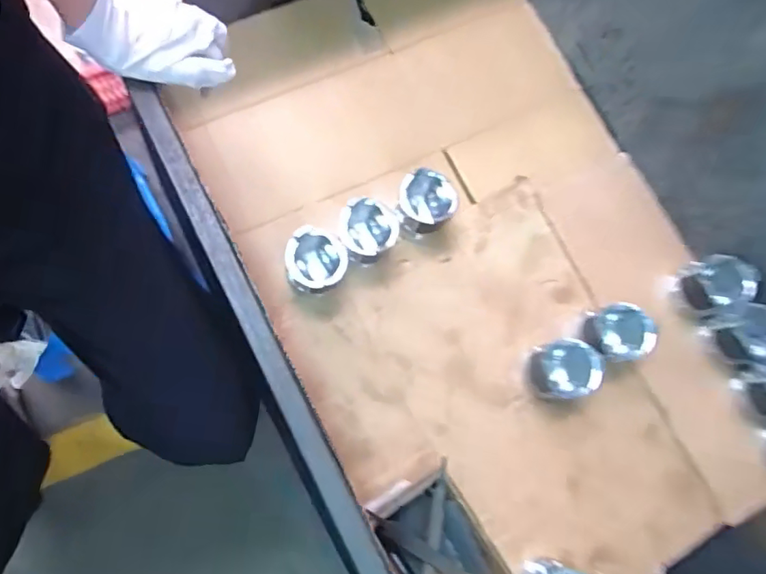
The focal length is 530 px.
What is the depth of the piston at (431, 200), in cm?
81.1
